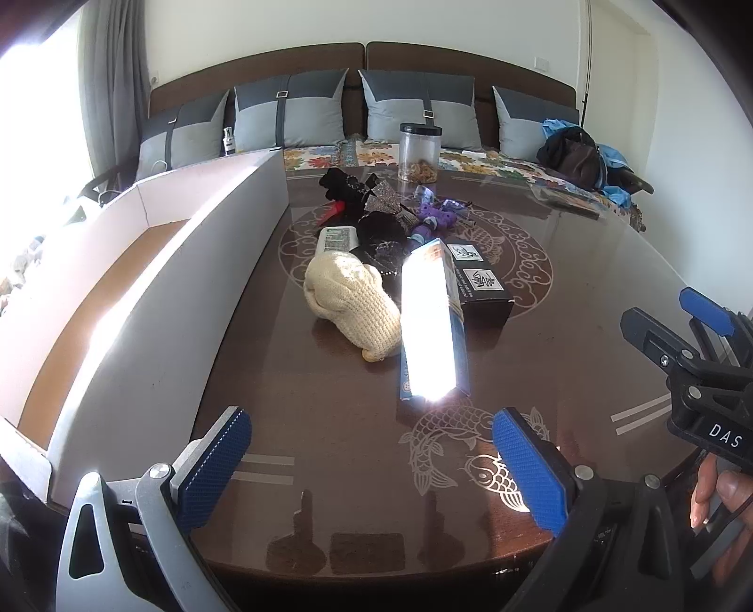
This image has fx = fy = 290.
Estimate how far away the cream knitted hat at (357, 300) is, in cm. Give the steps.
Real span: about 5.4 cm
Opposite edges: (335, 324), (380, 276)
Span in pixels = sqrt((380 - 335)^2 + (324 - 276)^2) = 66 px
Distance = focal length * real span / span in pixels = 290 * 5.4 / 66 = 23.7 cm
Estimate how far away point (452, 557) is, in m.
0.121
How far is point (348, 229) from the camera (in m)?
0.333
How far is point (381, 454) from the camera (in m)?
0.170
